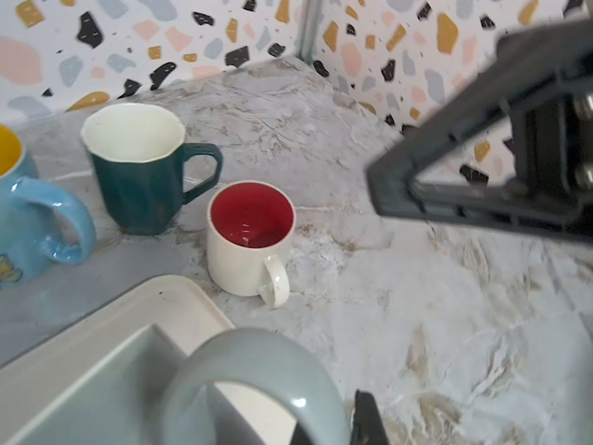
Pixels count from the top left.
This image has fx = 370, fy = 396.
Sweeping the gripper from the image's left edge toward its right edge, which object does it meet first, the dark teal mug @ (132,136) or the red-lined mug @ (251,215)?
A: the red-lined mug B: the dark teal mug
B
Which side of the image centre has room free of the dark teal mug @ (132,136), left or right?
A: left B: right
B
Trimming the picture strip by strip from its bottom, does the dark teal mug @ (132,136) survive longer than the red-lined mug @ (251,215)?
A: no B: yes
B
